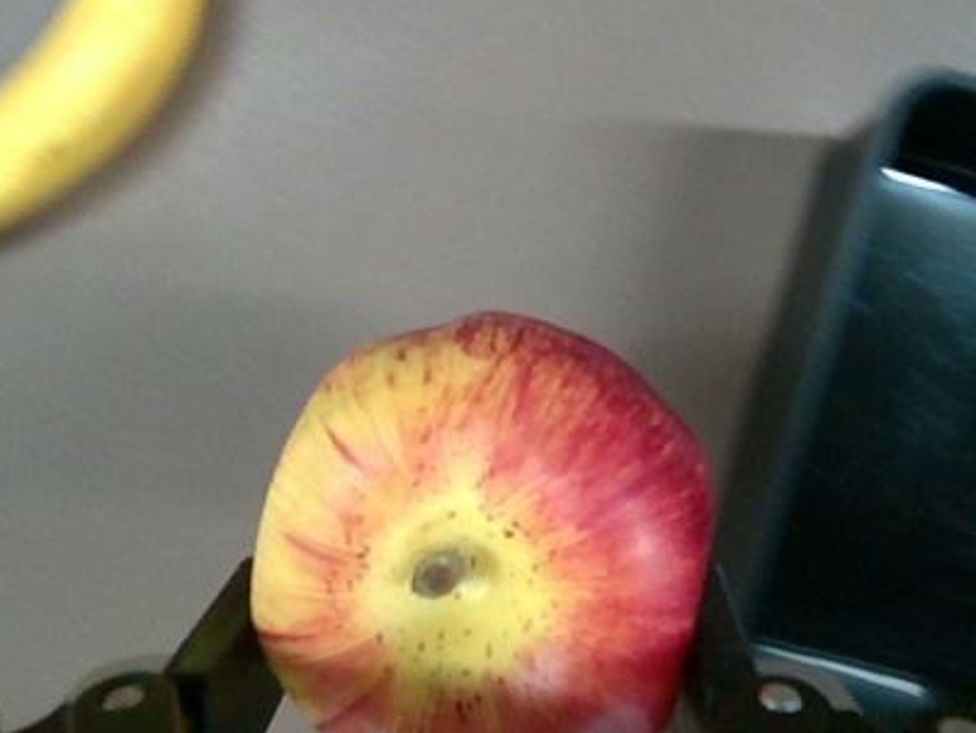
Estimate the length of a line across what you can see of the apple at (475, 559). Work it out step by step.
Real size ≈ 6.1 cm
Endpoints: (266, 504), (696, 618)
Apparent size = √((696 − 266)² + (618 − 504)²) = 445 px
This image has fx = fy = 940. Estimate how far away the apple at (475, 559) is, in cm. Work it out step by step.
Distance from the camera = focal length × real size ÷ apparent size = 940 × 6.1 ÷ 445 = 12.9 cm
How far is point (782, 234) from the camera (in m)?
0.341
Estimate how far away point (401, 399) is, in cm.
12.8
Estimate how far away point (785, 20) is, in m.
0.334
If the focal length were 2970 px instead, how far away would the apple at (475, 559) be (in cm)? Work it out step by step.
Distance from the camera = focal length × real size ÷ apparent size = 2970 × 6.1 ÷ 445 = 40.7 cm
